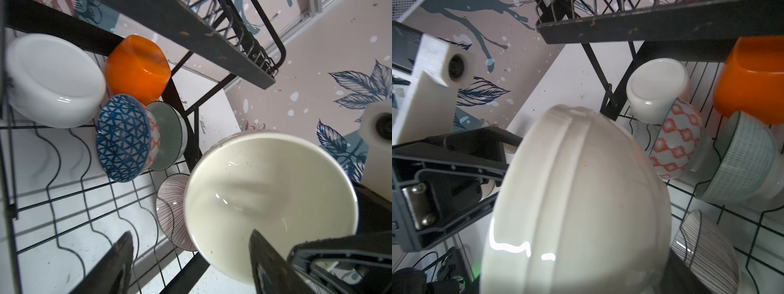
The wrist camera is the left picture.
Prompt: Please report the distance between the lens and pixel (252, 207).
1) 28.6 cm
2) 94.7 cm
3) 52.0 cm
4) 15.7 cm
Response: 4

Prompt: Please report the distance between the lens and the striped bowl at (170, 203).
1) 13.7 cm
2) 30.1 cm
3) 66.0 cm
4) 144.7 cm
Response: 2

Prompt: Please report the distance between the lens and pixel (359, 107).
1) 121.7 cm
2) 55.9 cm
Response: 2

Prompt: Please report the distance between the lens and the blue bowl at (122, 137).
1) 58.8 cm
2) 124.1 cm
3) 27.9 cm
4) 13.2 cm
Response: 3

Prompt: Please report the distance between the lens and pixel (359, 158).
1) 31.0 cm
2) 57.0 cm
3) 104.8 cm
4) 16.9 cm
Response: 2

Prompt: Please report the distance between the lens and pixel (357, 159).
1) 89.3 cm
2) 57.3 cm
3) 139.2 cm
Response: 2

